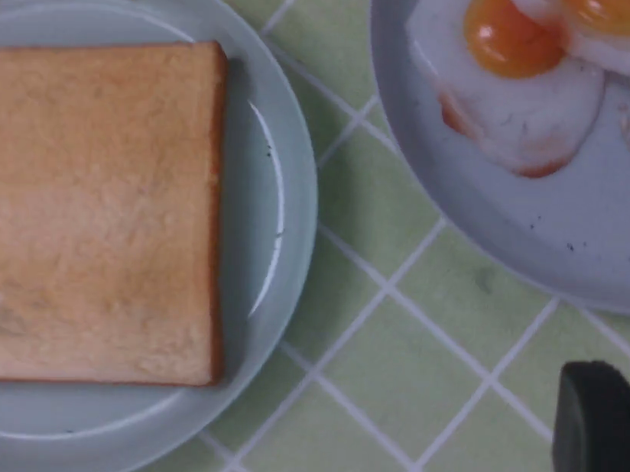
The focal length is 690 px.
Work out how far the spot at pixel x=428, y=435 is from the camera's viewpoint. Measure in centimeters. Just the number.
24.6
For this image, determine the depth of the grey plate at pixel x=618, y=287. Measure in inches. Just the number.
9.5
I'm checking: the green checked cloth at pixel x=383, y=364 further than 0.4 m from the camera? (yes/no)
no
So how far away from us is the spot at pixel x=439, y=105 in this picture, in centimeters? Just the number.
26.2
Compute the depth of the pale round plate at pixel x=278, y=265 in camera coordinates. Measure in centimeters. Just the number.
25.1
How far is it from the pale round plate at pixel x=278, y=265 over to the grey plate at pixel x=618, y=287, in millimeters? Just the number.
122
